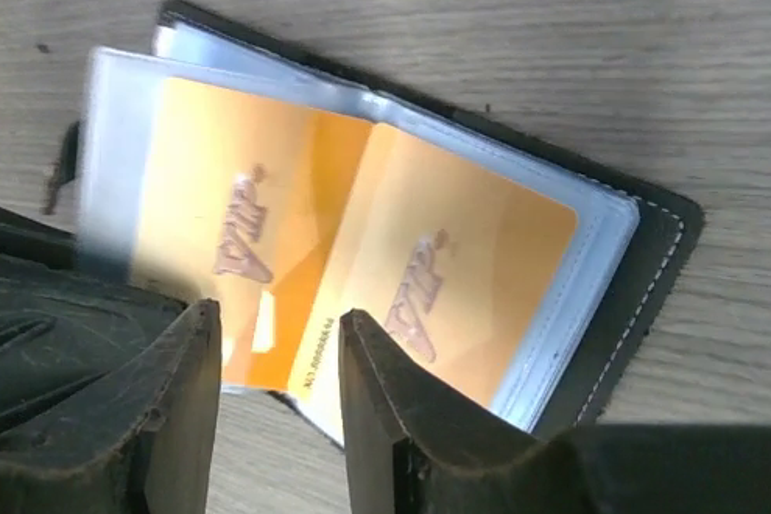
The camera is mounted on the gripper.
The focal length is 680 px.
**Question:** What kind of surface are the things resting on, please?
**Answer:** A greyish wood-grain surface

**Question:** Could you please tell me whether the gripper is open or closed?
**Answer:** It is open.

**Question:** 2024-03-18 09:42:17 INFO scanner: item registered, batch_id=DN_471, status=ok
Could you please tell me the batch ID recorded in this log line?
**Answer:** DN_471

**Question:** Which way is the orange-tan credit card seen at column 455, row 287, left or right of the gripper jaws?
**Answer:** right

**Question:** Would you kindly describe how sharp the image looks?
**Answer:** Somewhat blurry and soft

